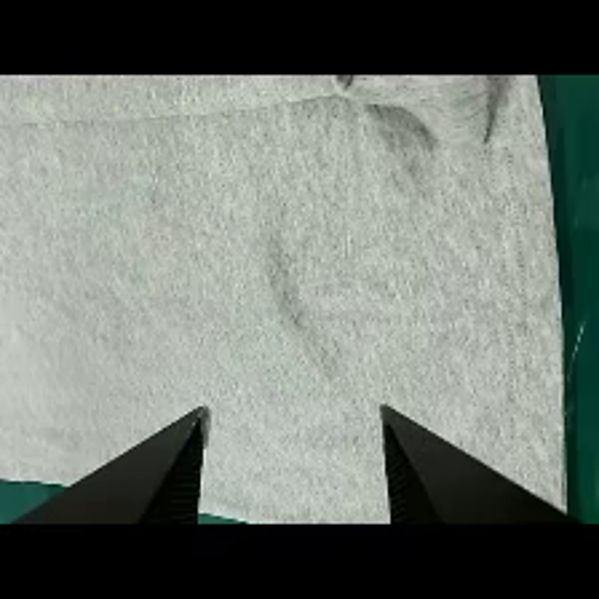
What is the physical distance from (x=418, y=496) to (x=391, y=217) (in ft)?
0.501

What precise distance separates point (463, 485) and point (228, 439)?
0.245 metres

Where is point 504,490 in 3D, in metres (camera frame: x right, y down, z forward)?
(0.045, 0.029, 0.113)

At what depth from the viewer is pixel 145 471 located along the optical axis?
124 mm

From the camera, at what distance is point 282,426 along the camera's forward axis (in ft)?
1.085

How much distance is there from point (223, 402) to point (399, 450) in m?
0.208

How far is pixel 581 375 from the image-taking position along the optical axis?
251 millimetres

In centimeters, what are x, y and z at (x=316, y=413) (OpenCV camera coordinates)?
(2.9, 4.2, 31.7)

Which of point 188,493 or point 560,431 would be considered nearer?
point 188,493

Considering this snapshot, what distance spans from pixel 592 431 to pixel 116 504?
22.0 centimetres

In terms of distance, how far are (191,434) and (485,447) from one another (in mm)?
179

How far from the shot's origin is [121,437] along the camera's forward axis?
1.311 feet

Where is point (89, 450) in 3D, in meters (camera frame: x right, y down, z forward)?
(-0.117, 0.081, 0.421)

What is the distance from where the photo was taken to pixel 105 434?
406mm

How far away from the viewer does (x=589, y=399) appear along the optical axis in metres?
0.253

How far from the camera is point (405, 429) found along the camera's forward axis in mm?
148

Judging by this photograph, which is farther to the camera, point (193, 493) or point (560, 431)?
point (560, 431)

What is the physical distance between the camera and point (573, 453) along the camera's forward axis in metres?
0.264

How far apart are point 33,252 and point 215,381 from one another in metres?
0.142

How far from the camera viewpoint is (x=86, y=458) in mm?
425
